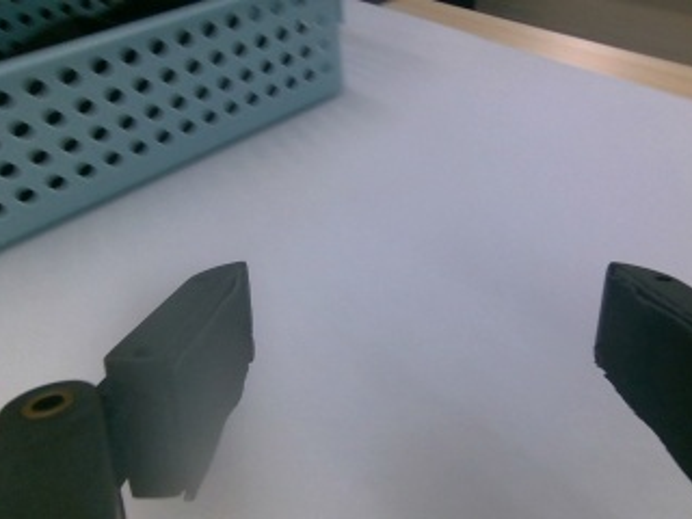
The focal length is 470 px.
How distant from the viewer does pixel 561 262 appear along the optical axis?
20.8 centimetres

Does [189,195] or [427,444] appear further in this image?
[189,195]

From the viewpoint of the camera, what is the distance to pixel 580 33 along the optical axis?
1295mm

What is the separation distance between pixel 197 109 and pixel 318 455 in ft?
0.688

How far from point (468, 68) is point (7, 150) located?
0.973 feet

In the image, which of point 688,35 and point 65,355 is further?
point 688,35

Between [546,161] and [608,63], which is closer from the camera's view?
[546,161]

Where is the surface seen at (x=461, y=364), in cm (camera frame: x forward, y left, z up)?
(17.9, -4.5, -4.1)

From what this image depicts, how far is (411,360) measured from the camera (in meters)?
0.184

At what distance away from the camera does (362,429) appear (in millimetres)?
167

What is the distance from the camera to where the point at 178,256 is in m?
0.243

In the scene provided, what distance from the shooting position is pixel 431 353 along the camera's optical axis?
0.184 m

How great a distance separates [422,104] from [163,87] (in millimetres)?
164

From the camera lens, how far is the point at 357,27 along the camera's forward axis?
0.433 meters

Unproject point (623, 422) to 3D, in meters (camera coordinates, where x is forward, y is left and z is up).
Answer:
(0.155, -0.096, -0.057)

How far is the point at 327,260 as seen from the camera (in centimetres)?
22.9

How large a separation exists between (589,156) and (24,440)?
0.281 metres

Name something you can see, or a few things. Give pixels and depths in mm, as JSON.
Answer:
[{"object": "basket wall", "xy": [117, 120], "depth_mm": 258}]
